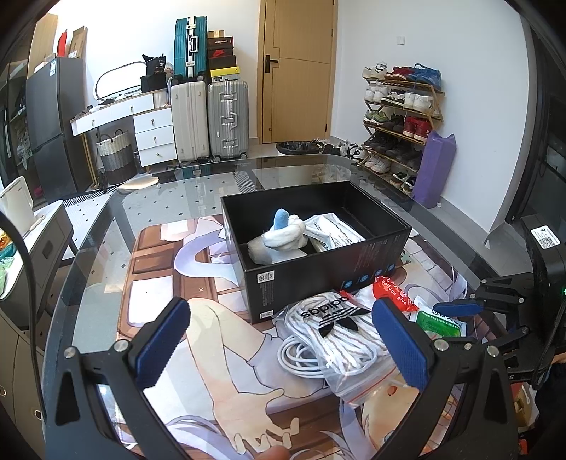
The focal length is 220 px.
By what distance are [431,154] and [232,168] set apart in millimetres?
1282

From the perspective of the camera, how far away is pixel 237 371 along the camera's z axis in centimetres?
15.2

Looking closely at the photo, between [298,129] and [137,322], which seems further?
[298,129]

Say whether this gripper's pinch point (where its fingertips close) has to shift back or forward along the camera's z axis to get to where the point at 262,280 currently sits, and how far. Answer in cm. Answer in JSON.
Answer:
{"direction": "forward", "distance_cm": 2.5}

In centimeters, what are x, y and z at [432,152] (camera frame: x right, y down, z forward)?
(96.8, -53.3, 108.2)

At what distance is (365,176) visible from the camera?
0.527 meters

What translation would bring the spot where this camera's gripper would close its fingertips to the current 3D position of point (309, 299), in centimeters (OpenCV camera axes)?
(2.5, 2.2, 5.6)

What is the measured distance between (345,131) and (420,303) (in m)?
2.468

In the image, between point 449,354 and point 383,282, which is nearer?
point 449,354

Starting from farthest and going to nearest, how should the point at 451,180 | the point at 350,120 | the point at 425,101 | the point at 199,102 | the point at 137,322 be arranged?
the point at 350,120, the point at 199,102, the point at 451,180, the point at 425,101, the point at 137,322

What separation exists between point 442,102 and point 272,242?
1744mm

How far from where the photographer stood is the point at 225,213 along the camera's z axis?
20.4 centimetres

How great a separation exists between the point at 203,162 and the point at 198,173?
4.687 feet

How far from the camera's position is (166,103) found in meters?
1.364

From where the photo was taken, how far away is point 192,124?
151.8 centimetres

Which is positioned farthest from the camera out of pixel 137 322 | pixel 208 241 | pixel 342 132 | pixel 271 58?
pixel 342 132

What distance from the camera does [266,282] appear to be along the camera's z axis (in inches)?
6.27

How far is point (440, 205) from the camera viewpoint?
4.385 feet

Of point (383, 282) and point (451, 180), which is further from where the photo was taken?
point (451, 180)

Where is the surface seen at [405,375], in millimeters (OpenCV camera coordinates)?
(50, 57, 64)

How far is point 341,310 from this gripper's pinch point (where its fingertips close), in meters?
0.061

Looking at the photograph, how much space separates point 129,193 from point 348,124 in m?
2.373

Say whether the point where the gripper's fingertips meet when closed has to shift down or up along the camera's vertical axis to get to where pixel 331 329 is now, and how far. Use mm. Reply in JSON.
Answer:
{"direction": "down", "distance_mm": 31}

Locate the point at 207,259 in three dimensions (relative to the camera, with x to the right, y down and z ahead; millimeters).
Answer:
(-92, 29, 256)

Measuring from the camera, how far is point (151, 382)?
2.21 inches

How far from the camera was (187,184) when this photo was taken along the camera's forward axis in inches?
17.69

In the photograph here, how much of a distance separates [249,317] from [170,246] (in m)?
0.162
